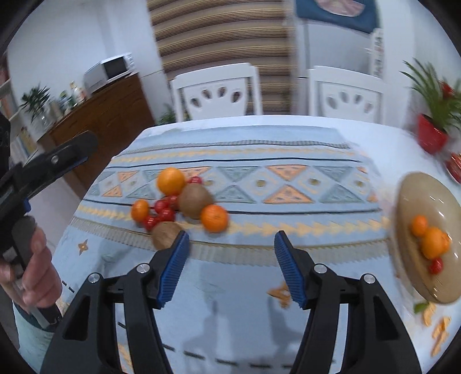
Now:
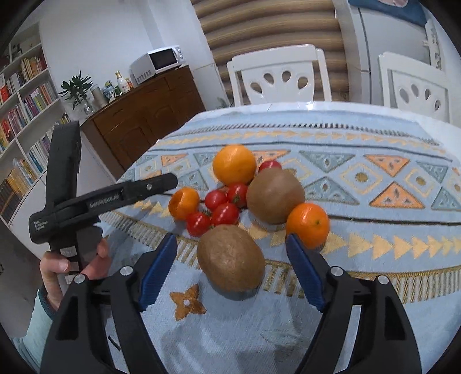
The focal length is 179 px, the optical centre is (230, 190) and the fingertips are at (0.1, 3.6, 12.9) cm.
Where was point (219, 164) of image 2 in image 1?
[160, 182]
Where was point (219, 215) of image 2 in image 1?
[163, 216]
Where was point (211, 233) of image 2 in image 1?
[158, 226]
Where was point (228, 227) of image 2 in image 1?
[168, 223]
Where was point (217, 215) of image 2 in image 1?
[162, 216]
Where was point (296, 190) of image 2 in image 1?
[206, 197]
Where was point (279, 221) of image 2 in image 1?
[198, 217]
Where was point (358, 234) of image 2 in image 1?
[252, 222]
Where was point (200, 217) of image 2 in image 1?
[152, 218]
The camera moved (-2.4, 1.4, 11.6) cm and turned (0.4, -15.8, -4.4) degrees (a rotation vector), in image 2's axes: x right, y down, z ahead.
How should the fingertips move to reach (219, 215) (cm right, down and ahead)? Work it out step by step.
Same point in image 1: (163, 216)
Lens distortion: small
With the camera's turn undone = (163, 216) rotated by (-0.4, 15.8, 4.4) degrees = (213, 213)
Shift in x = 213 - 219 = -6 px, too small to triangulate
Depth ≈ 18.7 cm
Right of the camera = (x - centre x) × depth / focal length = (219 - 230) × 18.7 / 179 = -1.1 cm
Down from the camera = (y - centre y) × depth / focal length = (215 - 190) × 18.7 / 179 = 2.6 cm
From the fingertips = (right, down, depth) - fingertips = (-1.1, 2.6, 18.7) - (0.1, 3.6, 12.9) = (-1.2, -1.0, 5.8) cm
Between the fingers? no
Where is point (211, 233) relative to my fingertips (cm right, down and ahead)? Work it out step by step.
Same point in image 1: (158, 226)
Lens distortion: too large to triangulate
Depth ≈ 14.3 cm
Right of the camera = (x - centre x) × depth / focal length = (211 - 230) × 14.3 / 179 = -1.5 cm
Down from the camera = (y - centre y) × depth / focal length = (233 - 190) × 14.3 / 179 = 3.4 cm
From the fingertips = (right, down, depth) - fingertips = (-1.5, 3.4, 14.3) - (0.1, 3.6, 12.9) = (-1.6, -0.2, 1.4) cm
Between the fingers? maybe
